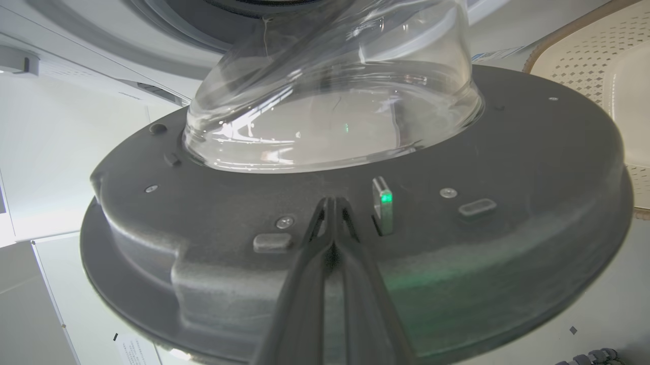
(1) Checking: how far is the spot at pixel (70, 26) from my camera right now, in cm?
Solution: The depth is 23.0 centimetres.
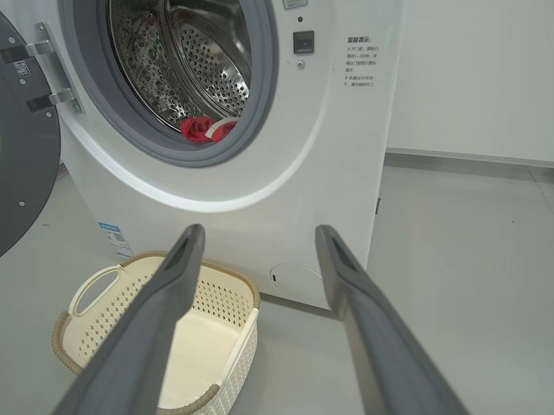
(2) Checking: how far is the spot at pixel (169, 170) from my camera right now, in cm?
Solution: The depth is 45.0 centimetres.
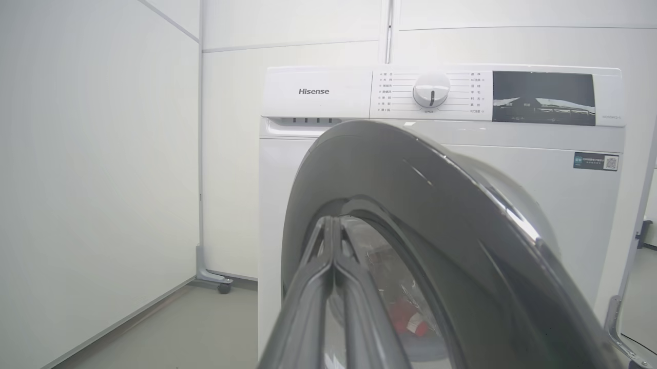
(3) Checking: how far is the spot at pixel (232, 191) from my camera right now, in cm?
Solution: The depth is 108.5 centimetres.
